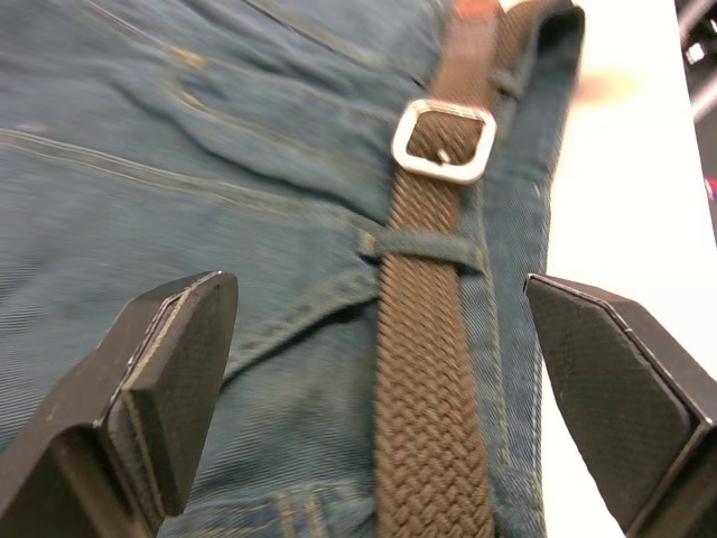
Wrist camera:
- Okay, the surface at (x=559, y=139) versus the strap near (x=431, y=371): which one's closer to the camera? Reply in plain English.
- It's the strap near (x=431, y=371).
- i need the depth for the surface at (x=189, y=224)
Measure in centimeters. Reply in plain English.
- Approximately 17.8 cm.
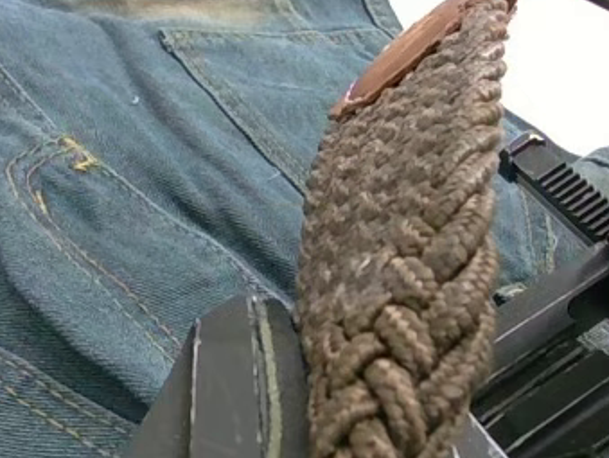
- Okay, the surface at (x=545, y=417) versus the belt near (x=403, y=272): which one's closer to the camera? Reply in plain English.
- It's the belt near (x=403, y=272).
- i need the depth for the surface at (x=83, y=87)
Measure in centimeters. Reply in plain English.
- Approximately 29.6 cm.
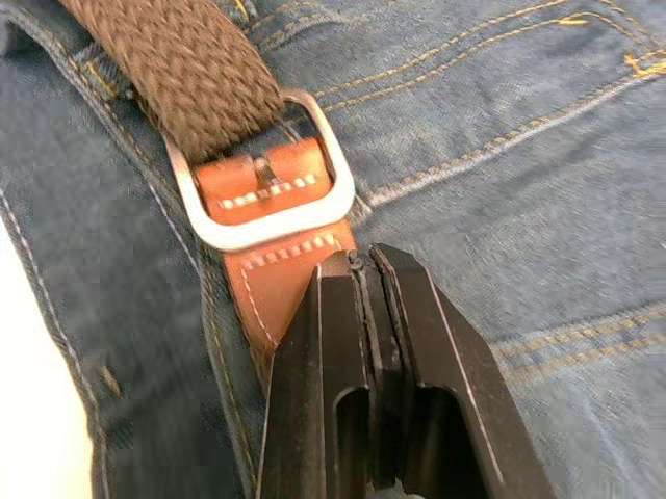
- i need the depth for the surface at (x=586, y=393)
Measure in centimeters. Reply in plain English.
- Approximately 9.6 cm.
